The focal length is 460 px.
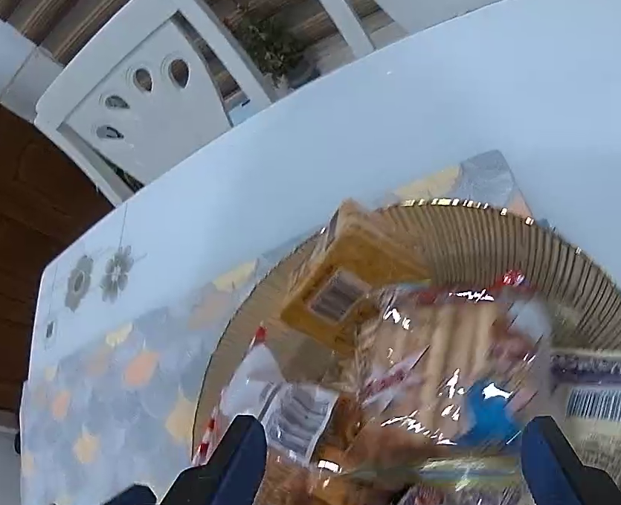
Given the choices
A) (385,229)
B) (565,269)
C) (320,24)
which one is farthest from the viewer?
(320,24)

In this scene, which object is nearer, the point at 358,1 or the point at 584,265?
the point at 584,265

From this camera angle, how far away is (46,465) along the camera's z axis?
0.51 meters

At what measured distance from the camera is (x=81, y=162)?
75.5 centimetres

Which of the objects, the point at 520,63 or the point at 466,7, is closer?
the point at 520,63

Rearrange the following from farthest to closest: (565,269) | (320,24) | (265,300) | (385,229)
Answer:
(320,24), (265,300), (385,229), (565,269)

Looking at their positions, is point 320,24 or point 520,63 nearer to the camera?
point 520,63

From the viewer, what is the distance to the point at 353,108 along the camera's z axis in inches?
17.07

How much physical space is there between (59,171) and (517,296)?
193.9 cm

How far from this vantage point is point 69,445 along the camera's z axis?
0.49 metres

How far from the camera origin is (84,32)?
152.9 cm

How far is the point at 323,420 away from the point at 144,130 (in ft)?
2.13

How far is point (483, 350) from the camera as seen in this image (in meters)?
0.18

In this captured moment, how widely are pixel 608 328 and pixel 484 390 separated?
0.07m

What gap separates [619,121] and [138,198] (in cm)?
58.0

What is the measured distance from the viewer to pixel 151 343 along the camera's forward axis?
0.45 meters

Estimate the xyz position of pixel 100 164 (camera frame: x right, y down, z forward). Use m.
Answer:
(-0.391, -0.167, 0.773)

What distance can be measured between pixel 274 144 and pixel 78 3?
1.55 metres

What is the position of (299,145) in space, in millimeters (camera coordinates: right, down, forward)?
(-13, -108, 454)

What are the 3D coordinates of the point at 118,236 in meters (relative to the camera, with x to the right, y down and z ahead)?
(-0.273, -0.027, 0.610)

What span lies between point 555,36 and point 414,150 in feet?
0.57

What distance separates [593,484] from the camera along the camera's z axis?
71 mm

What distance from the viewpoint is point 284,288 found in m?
0.29
